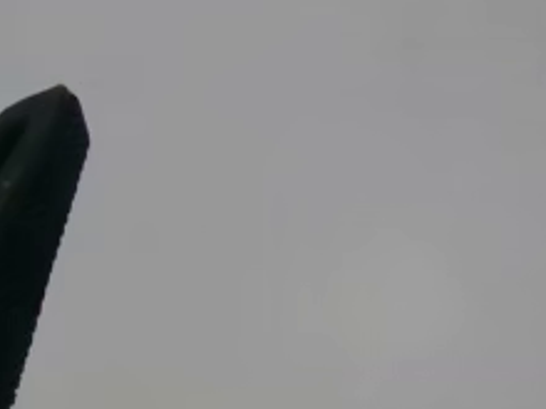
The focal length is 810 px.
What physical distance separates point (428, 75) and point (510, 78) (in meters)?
0.039

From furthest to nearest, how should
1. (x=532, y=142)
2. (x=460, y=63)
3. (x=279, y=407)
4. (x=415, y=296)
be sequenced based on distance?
(x=460, y=63) > (x=532, y=142) > (x=415, y=296) > (x=279, y=407)

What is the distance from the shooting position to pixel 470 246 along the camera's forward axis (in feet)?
0.968

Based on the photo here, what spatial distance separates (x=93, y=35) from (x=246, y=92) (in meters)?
0.081

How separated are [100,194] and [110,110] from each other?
0.048m

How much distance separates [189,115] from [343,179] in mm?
72

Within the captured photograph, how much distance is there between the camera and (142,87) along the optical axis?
0.350m

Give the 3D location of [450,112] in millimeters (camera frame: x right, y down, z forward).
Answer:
(78, -40, 347)

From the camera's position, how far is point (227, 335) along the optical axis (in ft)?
0.871

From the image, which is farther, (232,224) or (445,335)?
(232,224)

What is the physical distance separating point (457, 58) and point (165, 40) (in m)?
0.138

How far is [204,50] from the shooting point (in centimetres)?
37.1

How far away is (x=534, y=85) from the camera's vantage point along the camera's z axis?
363 mm

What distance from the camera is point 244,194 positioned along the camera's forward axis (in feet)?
1.014

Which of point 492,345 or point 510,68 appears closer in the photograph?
point 492,345

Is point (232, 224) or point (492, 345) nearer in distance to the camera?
point (492, 345)

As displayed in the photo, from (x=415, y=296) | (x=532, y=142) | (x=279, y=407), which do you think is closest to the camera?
(x=279, y=407)

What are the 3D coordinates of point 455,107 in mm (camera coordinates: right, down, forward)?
(81, -43, 350)

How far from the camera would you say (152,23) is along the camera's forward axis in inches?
15.07

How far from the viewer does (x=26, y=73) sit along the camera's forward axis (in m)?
0.353

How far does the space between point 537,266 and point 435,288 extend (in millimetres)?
41

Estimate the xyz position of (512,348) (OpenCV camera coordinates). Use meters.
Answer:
(0.080, 0.047, 0.265)

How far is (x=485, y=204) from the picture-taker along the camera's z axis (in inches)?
12.18
